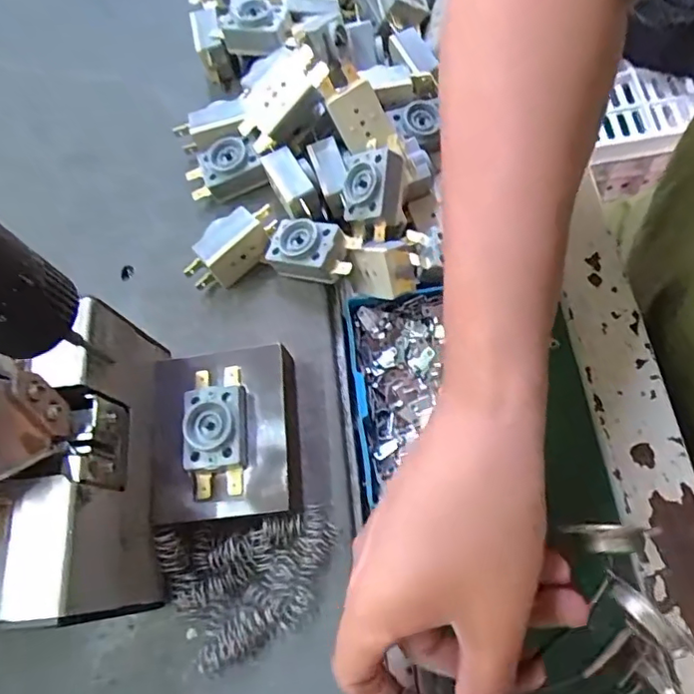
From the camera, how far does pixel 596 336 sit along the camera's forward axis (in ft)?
1.01

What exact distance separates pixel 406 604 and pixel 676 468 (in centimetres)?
17.2

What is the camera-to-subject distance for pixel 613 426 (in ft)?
0.95

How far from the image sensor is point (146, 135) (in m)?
0.37

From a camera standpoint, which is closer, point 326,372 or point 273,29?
point 326,372

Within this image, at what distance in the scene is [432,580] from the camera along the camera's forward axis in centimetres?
18.6

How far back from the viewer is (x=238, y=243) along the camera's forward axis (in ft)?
0.98

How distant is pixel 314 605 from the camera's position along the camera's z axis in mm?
254

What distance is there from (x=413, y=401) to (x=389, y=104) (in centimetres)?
17.8

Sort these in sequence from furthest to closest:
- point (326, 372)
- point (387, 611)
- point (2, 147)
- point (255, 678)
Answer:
point (2, 147) → point (326, 372) → point (255, 678) → point (387, 611)

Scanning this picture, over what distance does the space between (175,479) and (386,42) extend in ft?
0.97

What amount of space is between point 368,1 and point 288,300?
21.4 cm

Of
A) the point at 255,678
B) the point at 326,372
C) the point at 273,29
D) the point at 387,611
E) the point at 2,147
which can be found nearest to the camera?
the point at 387,611

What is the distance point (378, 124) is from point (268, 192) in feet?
0.25

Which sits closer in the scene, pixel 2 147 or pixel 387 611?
pixel 387 611

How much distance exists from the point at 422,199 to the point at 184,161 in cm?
15.3

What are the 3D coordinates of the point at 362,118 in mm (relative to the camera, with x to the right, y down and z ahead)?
(9, -127, 310)

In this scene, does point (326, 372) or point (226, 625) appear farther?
point (326, 372)

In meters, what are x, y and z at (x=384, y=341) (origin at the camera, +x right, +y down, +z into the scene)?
(0.021, -0.003, 0.312)

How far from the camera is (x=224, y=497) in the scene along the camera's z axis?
255 millimetres

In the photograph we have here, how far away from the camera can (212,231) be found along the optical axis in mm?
302

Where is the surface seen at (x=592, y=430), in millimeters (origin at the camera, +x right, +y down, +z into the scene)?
(128, 43, 291)

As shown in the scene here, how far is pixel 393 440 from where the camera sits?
29.5cm
